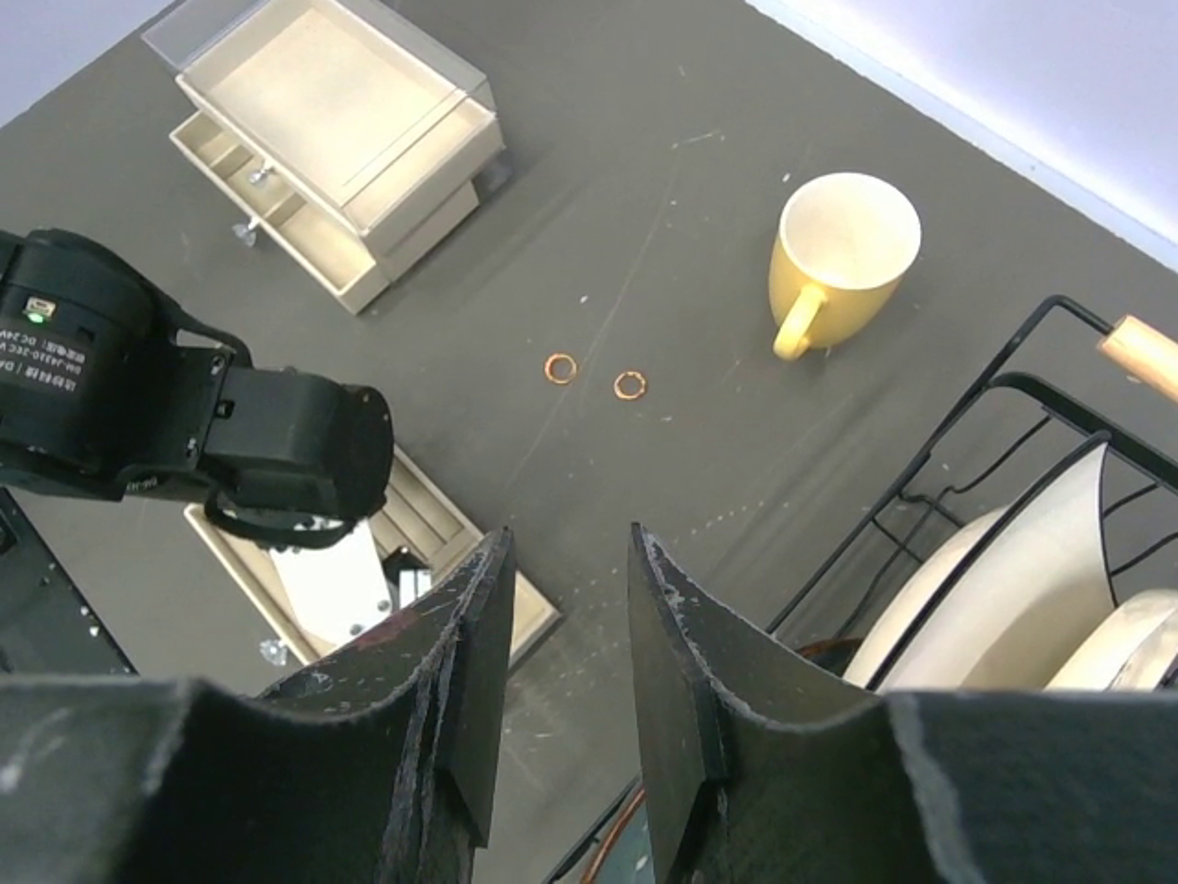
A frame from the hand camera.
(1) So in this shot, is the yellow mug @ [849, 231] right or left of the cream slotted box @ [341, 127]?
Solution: Right
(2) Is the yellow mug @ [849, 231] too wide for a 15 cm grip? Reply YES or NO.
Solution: NO
